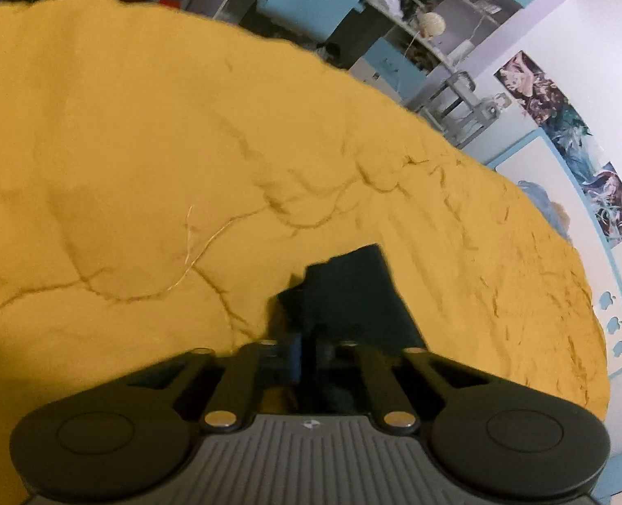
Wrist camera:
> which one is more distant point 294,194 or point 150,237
point 294,194
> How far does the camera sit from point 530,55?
113.3cm
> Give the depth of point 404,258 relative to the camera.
26.0cm
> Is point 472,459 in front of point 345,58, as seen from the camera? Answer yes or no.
yes
